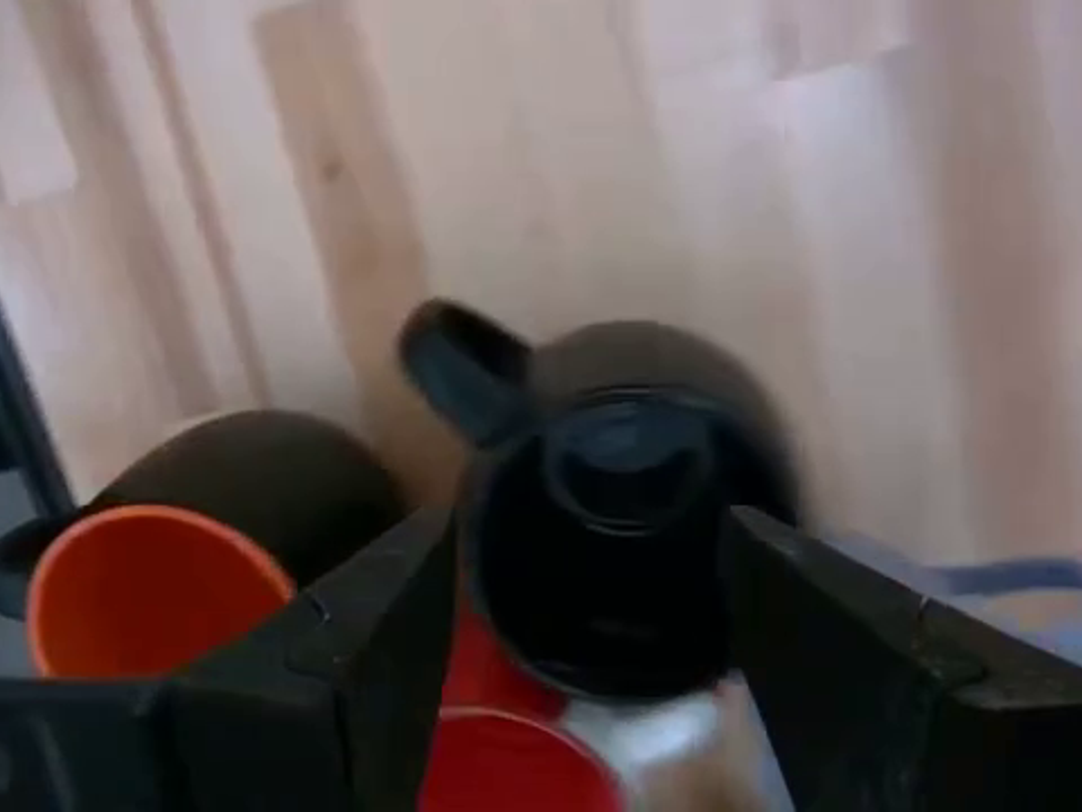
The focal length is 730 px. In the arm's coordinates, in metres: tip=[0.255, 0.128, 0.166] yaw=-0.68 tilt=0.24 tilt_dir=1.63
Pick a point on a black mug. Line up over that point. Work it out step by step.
Black mug: pixel (267, 470)
Where the gripper would land: (623, 378)
Error right in the image ≈ -0.110 m
Error up in the image ≈ -0.022 m
Image right, in the arm's axes = (cos(yaw), sin(yaw)) = (cos(-0.68), sin(-0.68)) = (0.778, -0.629)
Image up, in the arm's axes = (-sin(yaw), cos(yaw)) = (0.629, 0.778)
Move = error right · image right + error up · image up = -0.110 · (0.778, -0.629) + (-0.022) · (0.629, 0.778) = (-0.099, 0.052) m
Goal = tip + move = (0.255, 0.128) + (-0.099, 0.052) = (0.156, 0.180) m
Length of the move = √((-0.099)² + 0.052²) = 0.112 m
Lined up to begin with (within 0.02 m)? 0.112 ≥ 0.02, so no
